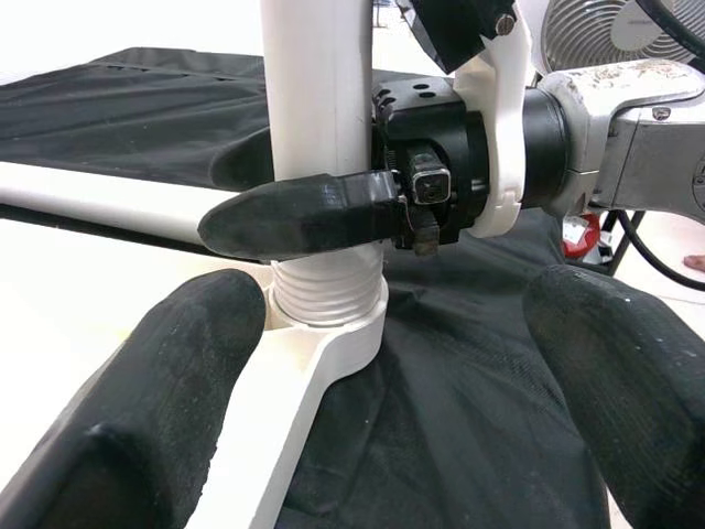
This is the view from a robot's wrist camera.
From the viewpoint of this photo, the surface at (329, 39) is 6 inches away.
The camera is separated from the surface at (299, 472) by 7 inches.
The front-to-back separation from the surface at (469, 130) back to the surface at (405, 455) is 1 inch.
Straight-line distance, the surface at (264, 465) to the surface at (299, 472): 1 inch.
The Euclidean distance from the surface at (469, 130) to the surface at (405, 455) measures 5 inches.
